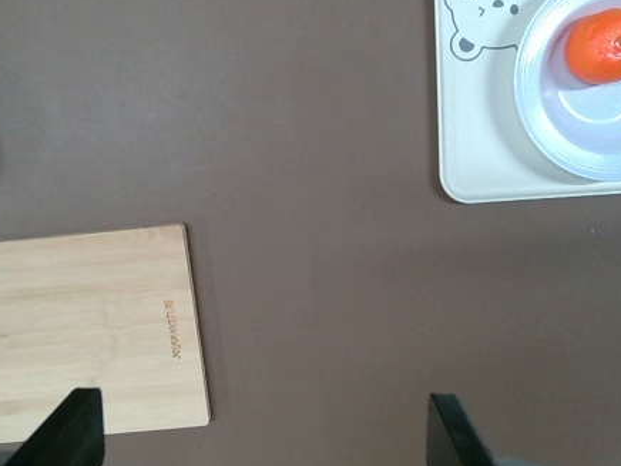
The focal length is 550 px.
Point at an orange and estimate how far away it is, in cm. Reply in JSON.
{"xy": [607, 42], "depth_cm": 52.1}
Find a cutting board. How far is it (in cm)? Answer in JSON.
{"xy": [89, 309], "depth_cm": 62.3}
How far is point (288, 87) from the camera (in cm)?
60.2
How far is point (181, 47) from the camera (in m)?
0.59
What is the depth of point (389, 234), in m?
0.63
